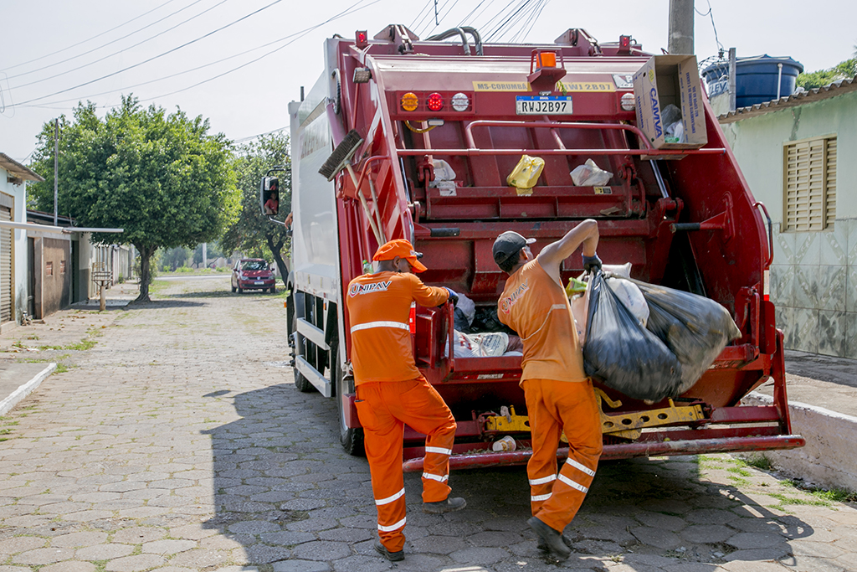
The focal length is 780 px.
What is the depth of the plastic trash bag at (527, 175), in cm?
487.1
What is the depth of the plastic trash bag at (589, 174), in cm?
510.5
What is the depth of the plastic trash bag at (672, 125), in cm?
484.8
